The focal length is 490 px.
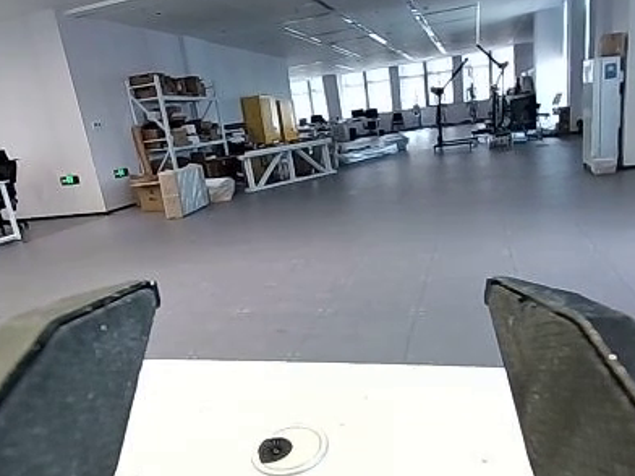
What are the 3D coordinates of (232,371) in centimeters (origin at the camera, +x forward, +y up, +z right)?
(49.8, -13.8, -8.8)

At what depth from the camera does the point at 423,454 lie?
1.134 feet

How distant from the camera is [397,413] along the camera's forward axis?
0.394m

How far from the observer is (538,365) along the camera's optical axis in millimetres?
80

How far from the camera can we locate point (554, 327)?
7.5 cm

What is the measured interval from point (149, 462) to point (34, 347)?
36.2 cm

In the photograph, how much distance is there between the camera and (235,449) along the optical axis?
37.4cm

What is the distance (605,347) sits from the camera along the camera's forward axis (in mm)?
65

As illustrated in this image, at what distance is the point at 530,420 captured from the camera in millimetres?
83

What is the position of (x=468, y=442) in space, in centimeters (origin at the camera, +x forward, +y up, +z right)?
(35.1, -14.9, 11.0)

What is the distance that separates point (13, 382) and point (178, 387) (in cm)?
45.1

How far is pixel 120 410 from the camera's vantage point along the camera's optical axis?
8.2 cm

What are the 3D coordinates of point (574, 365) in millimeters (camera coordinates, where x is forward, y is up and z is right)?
(69, -18, 36)

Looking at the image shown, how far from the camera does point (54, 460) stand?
63 mm
